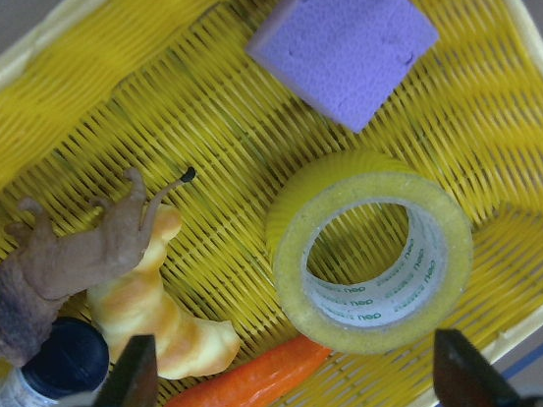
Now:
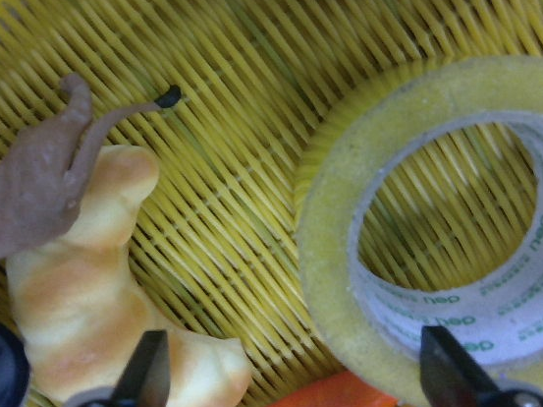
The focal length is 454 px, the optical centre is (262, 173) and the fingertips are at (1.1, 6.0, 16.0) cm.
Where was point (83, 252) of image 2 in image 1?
[140, 275]
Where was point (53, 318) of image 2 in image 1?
[125, 316]
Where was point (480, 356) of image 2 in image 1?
[373, 322]
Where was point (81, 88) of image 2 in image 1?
[138, 176]
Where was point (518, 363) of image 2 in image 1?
[393, 324]
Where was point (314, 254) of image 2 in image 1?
[283, 273]
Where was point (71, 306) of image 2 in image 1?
[135, 308]
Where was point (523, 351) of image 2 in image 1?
[395, 317]
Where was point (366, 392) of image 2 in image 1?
[311, 347]
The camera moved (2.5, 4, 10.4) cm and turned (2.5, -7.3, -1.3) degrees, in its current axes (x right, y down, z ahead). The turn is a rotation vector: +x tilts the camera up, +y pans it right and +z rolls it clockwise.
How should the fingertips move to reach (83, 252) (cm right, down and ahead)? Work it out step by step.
Match in image 1: (140, 275)
Lens distortion: small
With the camera's turn undone = (140, 275) rotated by (-2.5, 7.3, 1.3) degrees = (197, 291)
Shift in x = 197 - 83 = 114 px
Pixels from centre = 197 - 262 = -65 px
Depth = (focal length × move right - pixels from centre × move ahead) / shift = (454 × 2.5 - (-65) × 10.4) / 114 = (1135 - (-676)) / 114 = 1811 / 114 = 15.9 cm
Right of the camera = (x - centre x) × depth / focal length = (83 - 262) × 15.9 / 454 = -6.3 cm
Down from the camera = (y - centre y) × depth / focal length = (252 - 173) × 15.9 / 454 = 2.8 cm
Offset = (right, down, depth) - fingertips = (-6.3, 2.8, 15.9) - (1.1, 6.0, 16.0) = (-7.4, -3.2, -0.1) cm
Between the fingers? no
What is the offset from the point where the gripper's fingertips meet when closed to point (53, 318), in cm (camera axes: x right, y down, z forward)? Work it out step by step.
Match in image 1: (125, 316)
Lens distortion: small
With the camera's turn undone = (125, 316) rotated by (-2.5, 7.3, 1.3) degrees = (181, 331)
Shift in x = 181 - 53 = 128 px
Pixels from centre = 181 - 262 = -81 px
Depth = (focal length × move right - pixels from centre × move ahead) / shift = (454 × 2.5 - (-81) × 10.4) / 128 = (1135 - (-842.4)) / 128 = 1977.4 / 128 = 15.4 cm
Right of the camera = (x - centre x) × depth / focal length = (53 - 262) × 15.4 / 454 = -7.1 cm
Down from the camera = (y - centre y) × depth / focal length = (318 - 173) × 15.4 / 454 = 4.9 cm
Offset = (right, down, depth) - fingertips = (-7.1, 4.9, 15.4) - (1.1, 6.0, 16.0) = (-8.2, -1.1, -0.6) cm
Between the fingers? no
